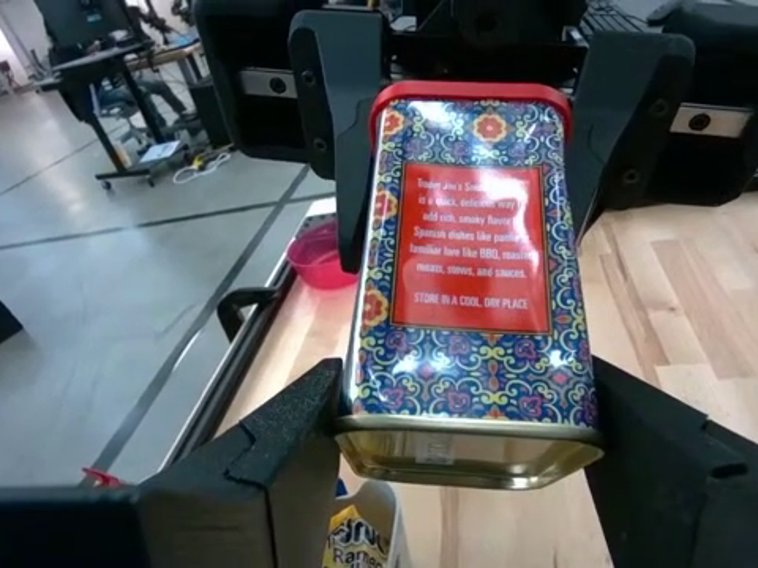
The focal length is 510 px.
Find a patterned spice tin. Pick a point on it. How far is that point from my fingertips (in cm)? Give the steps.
Where the fingertips would meet: pixel (454, 378), depth ≈ 11.0 cm
Patterned spice tin: pixel (471, 393), depth ≈ 8.4 cm
Forward = object depth - fingertip depth = 8.4 - 11.0 = -2.6 cm
Right of the fingertips ≈ 0.0 cm
Down from the fingertips ≈ -0.2 cm
Distance = sqrt(forward^2 + right^2 + down^2) = sqrt((-2.6)^2 + 0.0^2 + (-0.2)^2) = 2.6 cm
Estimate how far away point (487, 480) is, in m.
0.10
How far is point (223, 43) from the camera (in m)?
0.17
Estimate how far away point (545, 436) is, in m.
0.08
